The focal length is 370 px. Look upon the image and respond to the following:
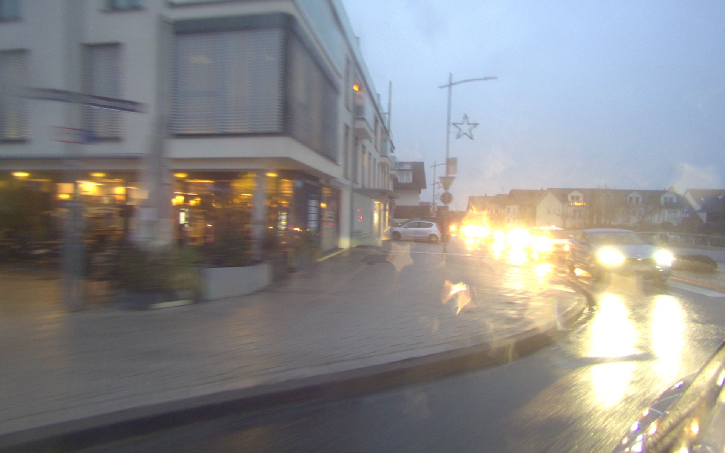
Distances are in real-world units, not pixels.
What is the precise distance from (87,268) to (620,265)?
12547 millimetres

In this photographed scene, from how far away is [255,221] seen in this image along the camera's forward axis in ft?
29.6

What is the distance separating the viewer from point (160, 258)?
20.1 feet

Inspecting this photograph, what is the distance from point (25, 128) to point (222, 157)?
20.1 ft

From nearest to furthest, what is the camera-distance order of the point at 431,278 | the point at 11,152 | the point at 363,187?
the point at 431,278, the point at 11,152, the point at 363,187

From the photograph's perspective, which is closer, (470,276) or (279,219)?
(470,276)

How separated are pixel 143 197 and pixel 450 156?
14.9 metres

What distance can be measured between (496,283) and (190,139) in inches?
319

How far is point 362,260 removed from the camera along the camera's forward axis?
13.8 m

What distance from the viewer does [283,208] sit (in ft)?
34.6

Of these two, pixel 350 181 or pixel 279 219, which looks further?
pixel 350 181

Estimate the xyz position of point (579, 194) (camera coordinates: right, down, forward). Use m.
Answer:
(45.32, -5.34, 76.42)

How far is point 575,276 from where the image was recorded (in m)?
12.0

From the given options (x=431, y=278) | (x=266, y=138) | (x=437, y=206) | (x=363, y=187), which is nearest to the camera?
(x=266, y=138)

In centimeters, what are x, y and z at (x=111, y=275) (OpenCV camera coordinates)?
(-373, 77, 568)

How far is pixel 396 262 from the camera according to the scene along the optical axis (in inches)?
516

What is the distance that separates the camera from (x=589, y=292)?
30.1 ft

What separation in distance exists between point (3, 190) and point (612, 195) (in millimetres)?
78268

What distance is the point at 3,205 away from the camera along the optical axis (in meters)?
11.9

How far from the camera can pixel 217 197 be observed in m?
11.9

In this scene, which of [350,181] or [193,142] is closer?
[193,142]

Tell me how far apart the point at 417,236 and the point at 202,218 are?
706 inches

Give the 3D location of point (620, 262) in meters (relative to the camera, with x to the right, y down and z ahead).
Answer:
(7.28, 1.09, 10.39)
